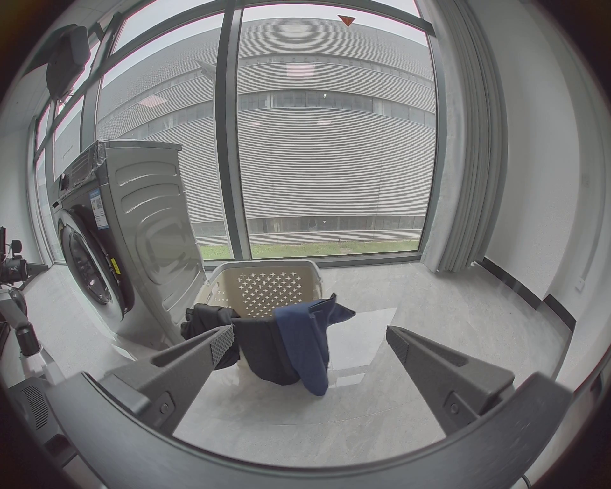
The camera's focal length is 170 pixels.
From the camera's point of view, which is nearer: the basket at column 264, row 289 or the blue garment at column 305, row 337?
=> the blue garment
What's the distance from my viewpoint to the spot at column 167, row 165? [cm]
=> 47.9 centimetres
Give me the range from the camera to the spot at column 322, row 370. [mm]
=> 415 millimetres
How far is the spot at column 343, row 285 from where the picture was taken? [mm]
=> 1008 millimetres
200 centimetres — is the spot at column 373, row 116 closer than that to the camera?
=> yes
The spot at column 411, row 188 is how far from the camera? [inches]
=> 42.7 inches
